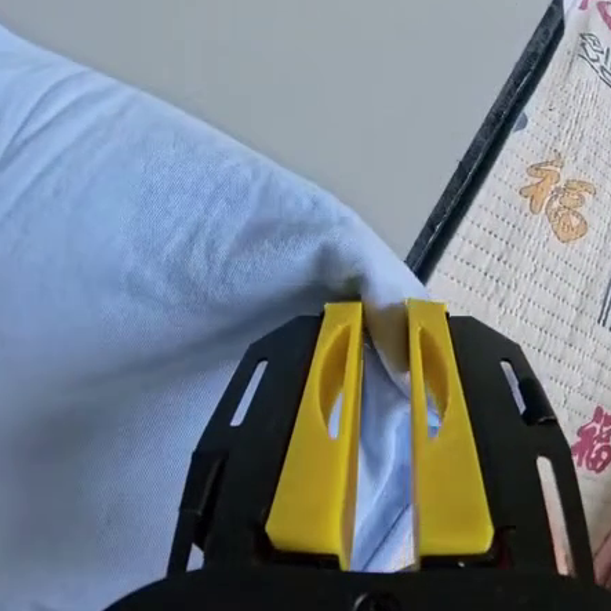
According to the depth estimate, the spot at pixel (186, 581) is 5 centimeters from the camera.
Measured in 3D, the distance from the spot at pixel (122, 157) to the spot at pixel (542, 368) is 28 centimeters.
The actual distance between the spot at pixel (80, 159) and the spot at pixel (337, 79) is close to 16 centimeters.
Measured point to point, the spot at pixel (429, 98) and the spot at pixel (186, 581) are 26 centimeters apart.
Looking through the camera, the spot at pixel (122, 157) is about 19 centimeters away.
